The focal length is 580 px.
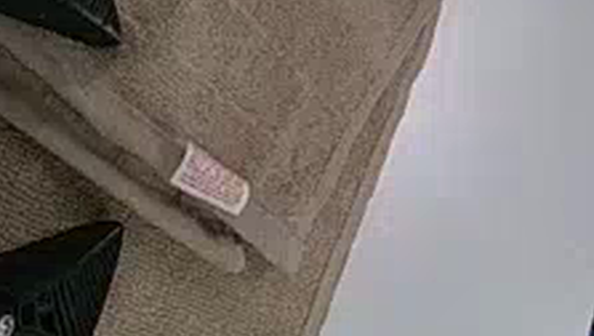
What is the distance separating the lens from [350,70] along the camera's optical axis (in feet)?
0.834

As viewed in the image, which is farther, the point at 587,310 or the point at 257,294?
the point at 587,310

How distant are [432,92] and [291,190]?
11.8 cm

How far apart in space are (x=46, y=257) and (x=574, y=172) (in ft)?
1.168

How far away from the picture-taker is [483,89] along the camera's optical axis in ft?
1.120

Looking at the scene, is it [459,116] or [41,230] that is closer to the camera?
[41,230]

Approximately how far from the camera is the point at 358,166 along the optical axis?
0.266m

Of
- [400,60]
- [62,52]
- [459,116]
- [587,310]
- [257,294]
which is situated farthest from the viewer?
[587,310]

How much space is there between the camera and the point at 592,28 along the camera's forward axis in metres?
0.427

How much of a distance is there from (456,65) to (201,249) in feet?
0.626

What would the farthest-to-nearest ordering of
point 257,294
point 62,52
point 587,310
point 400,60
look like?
point 587,310 > point 400,60 > point 257,294 > point 62,52

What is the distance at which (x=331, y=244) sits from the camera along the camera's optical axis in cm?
25.9

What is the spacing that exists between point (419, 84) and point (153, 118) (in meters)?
0.157

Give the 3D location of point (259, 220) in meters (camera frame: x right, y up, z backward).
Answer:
(-0.014, -0.019, -0.222)

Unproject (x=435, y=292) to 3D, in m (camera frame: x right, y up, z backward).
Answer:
(0.076, -0.067, -0.315)

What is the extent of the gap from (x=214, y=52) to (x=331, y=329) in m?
0.136

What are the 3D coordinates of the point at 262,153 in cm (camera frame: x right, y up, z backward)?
(-1.3, 0.6, -23.2)

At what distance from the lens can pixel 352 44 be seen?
255 mm

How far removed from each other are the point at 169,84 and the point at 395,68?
0.364ft

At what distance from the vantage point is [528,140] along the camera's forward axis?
370 millimetres

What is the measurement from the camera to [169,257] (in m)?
0.216

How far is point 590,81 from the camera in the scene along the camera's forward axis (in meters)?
0.421

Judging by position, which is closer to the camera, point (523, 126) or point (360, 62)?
point (360, 62)
